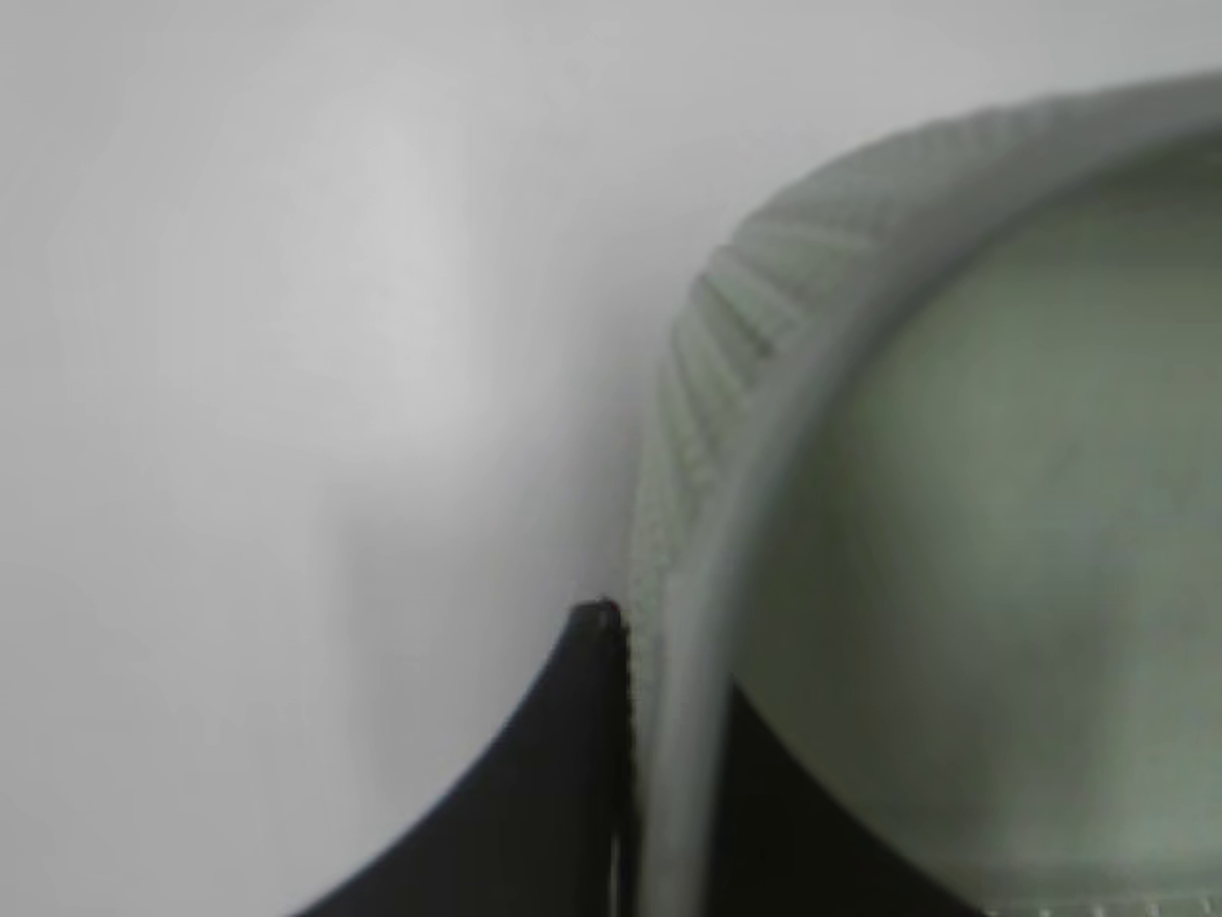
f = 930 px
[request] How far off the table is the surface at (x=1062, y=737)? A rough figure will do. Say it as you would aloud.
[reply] Three centimetres.
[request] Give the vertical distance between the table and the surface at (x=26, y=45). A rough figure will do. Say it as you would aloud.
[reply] Zero centimetres.
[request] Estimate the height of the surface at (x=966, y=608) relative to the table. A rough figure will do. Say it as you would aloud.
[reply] Three centimetres.
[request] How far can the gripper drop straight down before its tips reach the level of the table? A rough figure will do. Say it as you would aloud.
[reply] Nine centimetres.
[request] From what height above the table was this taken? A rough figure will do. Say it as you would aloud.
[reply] Twenty centimetres.
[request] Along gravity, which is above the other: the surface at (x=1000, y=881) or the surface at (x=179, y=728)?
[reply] The surface at (x=1000, y=881).
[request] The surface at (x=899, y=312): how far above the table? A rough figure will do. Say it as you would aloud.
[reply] Three centimetres.
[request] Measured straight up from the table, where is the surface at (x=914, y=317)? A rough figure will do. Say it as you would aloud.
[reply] Three centimetres.
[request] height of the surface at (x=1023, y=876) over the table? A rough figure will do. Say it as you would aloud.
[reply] Three centimetres.
